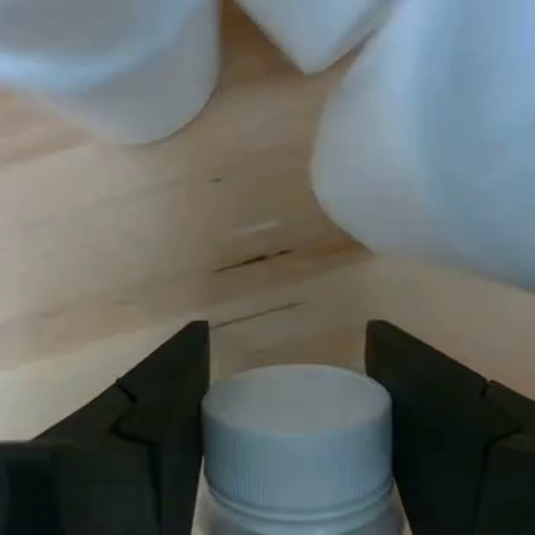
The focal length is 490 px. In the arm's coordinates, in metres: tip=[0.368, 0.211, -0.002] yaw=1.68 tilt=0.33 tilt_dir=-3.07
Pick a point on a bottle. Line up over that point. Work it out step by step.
Bottle: at (297, 431)
Where the gripper would land: (297, 349)
Gap right in the picture ~ -0.004 m
Gap up in the picture ~ -0.006 m
Picture right, in the arm's axes = (cos(yaw), sin(yaw)) = (cos(1.68), sin(1.68)) = (-0.109, 0.994)
Picture up, in the arm's axes = (-sin(yaw), cos(yaw)) = (-0.994, -0.109)
Move = gap right * picture right + gap up * picture up = -0.004 * (-0.109, 0.994) + (-0.006) * (-0.994, -0.109) = (0.006, -0.003) m
Goal = tip + move = (0.368, 0.211) + (0.006, -0.003) = (0.374, 0.208) m
Length of the move = sqrt(0.006**2 + (-0.003)**2) = 0.007 m
Lined up to begin with (within 0.02 m)? 0.007 < 0.02, so yes
